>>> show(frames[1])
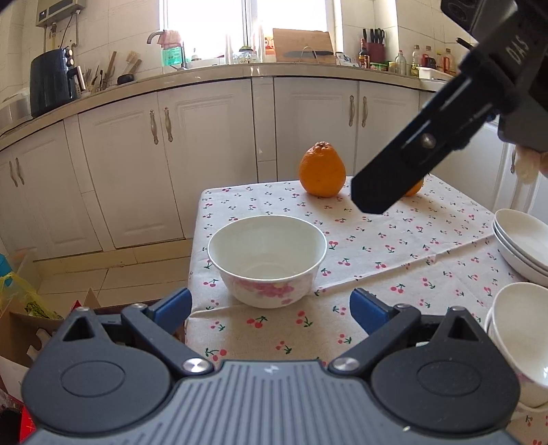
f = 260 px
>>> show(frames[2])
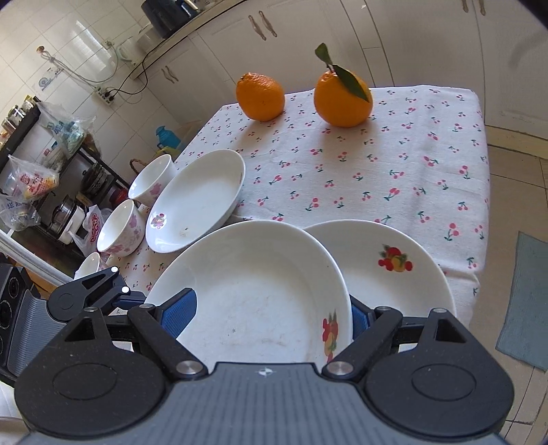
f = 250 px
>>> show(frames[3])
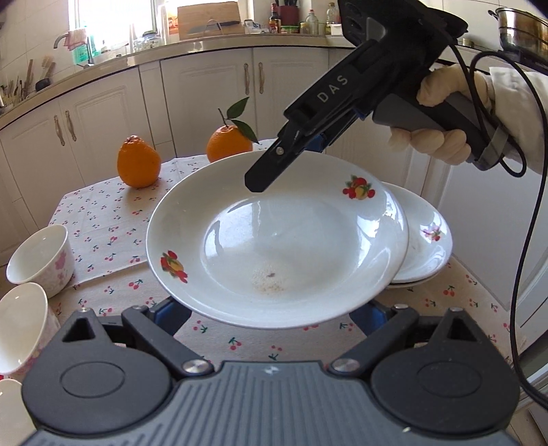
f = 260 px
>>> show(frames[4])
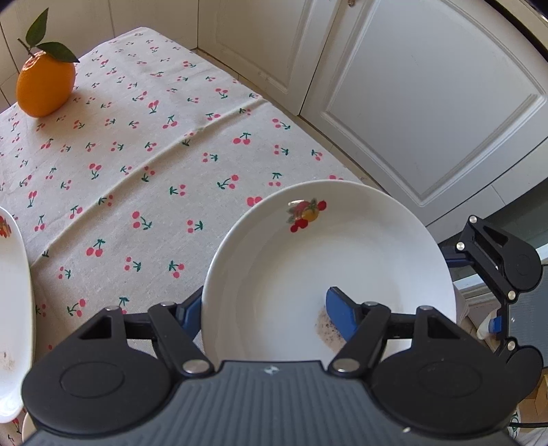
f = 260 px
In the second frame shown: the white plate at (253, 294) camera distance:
17.2cm
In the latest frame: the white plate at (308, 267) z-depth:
16.8cm
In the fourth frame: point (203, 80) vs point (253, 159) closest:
point (253, 159)
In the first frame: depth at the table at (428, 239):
31.9cm
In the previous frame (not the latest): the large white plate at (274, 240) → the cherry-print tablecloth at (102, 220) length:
32.2cm
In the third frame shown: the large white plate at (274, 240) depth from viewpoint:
18.2cm
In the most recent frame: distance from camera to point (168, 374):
5.5cm
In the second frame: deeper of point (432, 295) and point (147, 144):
point (147, 144)
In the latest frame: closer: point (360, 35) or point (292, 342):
point (292, 342)
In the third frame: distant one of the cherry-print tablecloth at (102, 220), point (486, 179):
point (486, 179)
